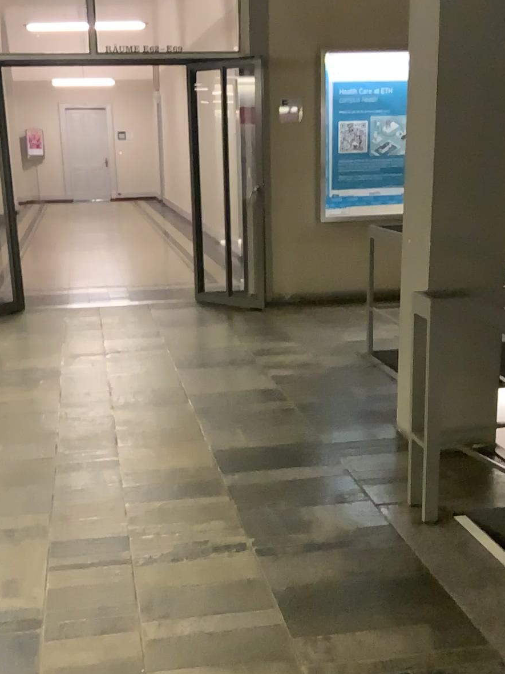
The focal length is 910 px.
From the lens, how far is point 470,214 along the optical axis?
4.17 meters

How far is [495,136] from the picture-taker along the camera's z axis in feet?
13.6

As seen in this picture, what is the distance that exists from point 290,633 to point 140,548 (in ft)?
2.69

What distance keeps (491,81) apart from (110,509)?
8.11ft

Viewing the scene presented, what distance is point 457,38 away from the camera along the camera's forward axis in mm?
4037

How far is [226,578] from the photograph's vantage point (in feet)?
10.3

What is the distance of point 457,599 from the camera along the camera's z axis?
9.73ft

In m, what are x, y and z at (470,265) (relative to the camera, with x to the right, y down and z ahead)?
(0.98, -0.32, 4.16)

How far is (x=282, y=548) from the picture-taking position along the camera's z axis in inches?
133

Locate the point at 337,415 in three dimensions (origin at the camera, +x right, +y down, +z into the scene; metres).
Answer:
(0.46, 0.43, 4.92)

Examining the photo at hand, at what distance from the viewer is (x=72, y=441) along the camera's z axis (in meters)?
4.61

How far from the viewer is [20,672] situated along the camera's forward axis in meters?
2.59

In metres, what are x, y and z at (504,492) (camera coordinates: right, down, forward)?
(1.05, 0.65, 3.78)

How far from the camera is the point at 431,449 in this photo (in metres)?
3.93
